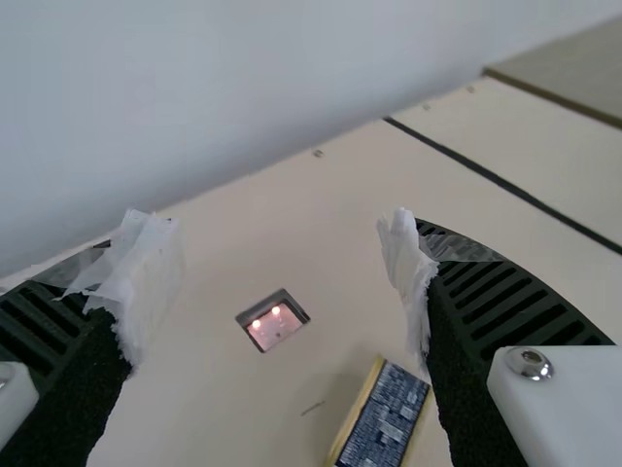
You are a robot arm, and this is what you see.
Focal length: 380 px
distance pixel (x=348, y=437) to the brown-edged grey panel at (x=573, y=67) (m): 0.868
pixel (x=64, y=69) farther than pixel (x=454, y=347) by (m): 0.305
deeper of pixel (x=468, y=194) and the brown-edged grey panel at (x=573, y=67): brown-edged grey panel at (x=573, y=67)
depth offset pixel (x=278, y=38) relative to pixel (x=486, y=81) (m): -0.296
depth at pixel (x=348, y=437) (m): 0.314
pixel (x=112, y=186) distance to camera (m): 0.485
